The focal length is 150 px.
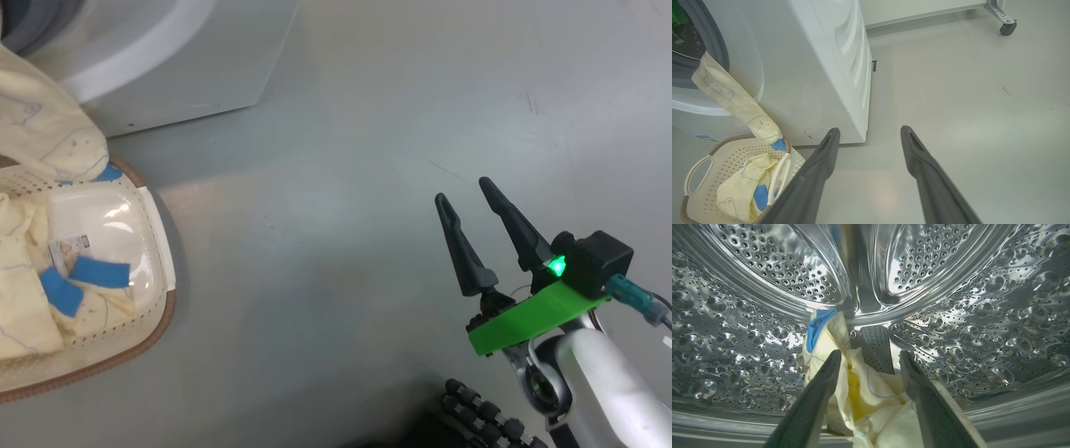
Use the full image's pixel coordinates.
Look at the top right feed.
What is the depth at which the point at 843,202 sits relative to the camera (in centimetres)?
40.1

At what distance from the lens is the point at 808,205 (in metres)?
0.061

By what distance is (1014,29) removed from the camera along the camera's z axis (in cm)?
64.3

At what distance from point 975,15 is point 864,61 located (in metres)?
0.726

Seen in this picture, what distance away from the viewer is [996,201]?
0.338 metres

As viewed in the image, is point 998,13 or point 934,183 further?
point 998,13

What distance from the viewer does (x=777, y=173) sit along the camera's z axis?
1.068 feet

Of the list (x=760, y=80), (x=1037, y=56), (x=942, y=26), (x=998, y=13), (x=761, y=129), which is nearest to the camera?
(x=760, y=80)

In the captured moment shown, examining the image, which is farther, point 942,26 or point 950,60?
point 942,26

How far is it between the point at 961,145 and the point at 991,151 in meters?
0.074

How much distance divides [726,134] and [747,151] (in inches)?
3.27

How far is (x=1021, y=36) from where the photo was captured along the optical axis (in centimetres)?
64.5

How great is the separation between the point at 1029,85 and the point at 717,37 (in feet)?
2.749

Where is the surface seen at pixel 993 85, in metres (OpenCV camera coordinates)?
(0.432, -0.092, 0.533)

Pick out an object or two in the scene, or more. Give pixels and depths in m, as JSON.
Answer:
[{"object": "washing machine", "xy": [811, 62], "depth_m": 0.238}]

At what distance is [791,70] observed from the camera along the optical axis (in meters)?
0.250

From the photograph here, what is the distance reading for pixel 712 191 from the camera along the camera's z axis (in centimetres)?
41.0

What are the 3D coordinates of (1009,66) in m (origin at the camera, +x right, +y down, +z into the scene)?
(0.526, -0.171, 0.565)
